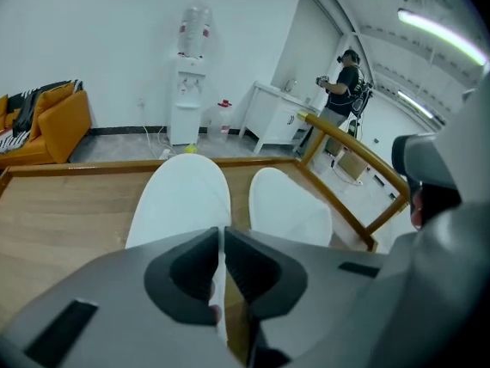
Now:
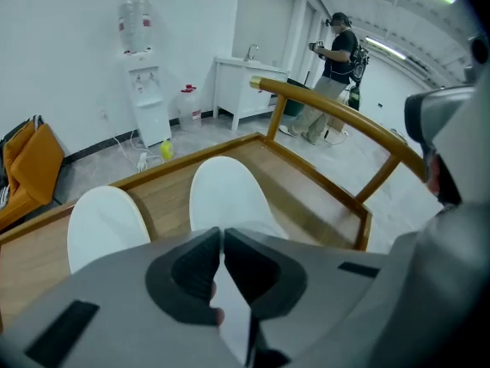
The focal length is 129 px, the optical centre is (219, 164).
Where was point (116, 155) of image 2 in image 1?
[140, 143]
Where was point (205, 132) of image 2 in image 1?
[228, 147]
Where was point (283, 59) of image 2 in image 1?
[316, 98]
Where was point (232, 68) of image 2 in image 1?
[269, 95]
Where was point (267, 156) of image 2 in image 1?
[300, 178]
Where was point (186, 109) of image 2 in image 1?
[217, 121]
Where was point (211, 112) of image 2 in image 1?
[238, 130]
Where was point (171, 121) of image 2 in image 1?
[200, 128]
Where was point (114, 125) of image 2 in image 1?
[148, 115]
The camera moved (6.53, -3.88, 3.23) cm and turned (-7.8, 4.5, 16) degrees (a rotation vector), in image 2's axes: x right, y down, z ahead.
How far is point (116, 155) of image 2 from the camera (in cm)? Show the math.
In image 1: (140, 143)
Lens distortion: too large to triangulate
Depth ≈ 109.6 cm
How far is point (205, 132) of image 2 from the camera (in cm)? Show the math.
In image 1: (228, 147)
Lens distortion: small
Without the rotation = (228, 147) rotated by (7.8, -4.5, -16) degrees = (210, 128)
Disparity in x = 210 - 205 = 5 px, too small to triangulate
Depth ≈ 149.7 cm
